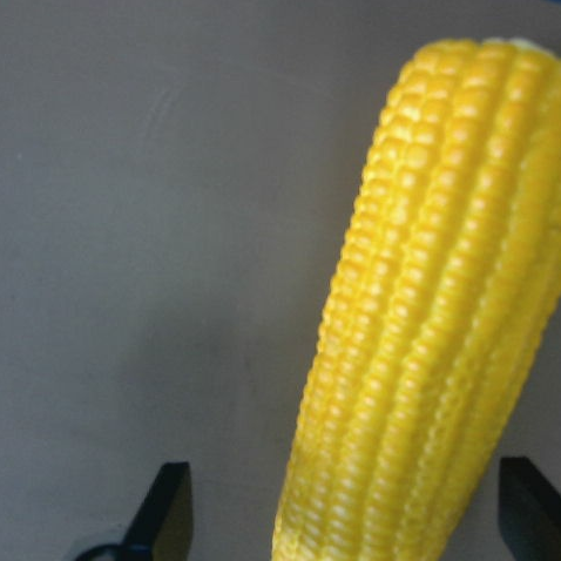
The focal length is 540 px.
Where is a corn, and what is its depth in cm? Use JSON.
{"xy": [485, 170], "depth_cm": 10.2}
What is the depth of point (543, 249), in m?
0.106
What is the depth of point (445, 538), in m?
0.130
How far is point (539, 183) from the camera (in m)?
0.102
